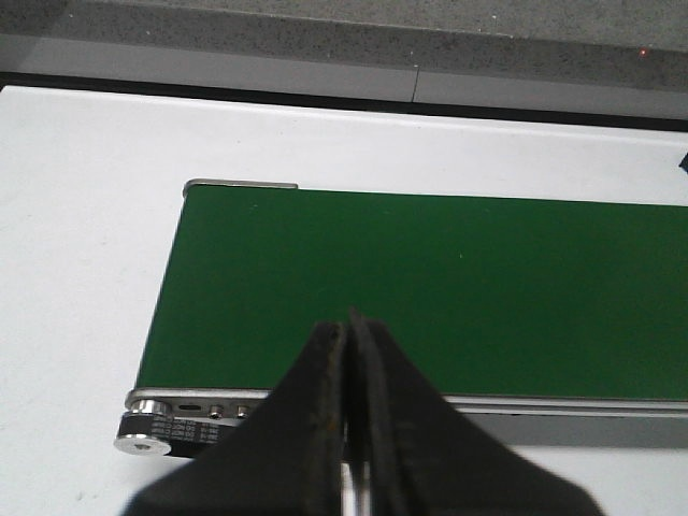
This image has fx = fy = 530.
**Question:** From this vantage point, how far off is point 428,83? Answer in a sentence.
**Answer:** The depth is 529 mm.

**Question:** Given point 125,215 and point 401,369, return the one closer to the camera. Answer in a sentence.
**Answer:** Point 401,369 is closer to the camera.

**Question:** Range to point 114,212? Tell me briefly.
**Answer:** About 437 mm from the camera.

**Question:** Can you tell if point 320,17 is closer to the camera than point 488,281?
**Answer:** no

**Question:** How far does the camera sit from point 390,122? Answer in a sentence.
**Answer:** It's about 543 mm away.

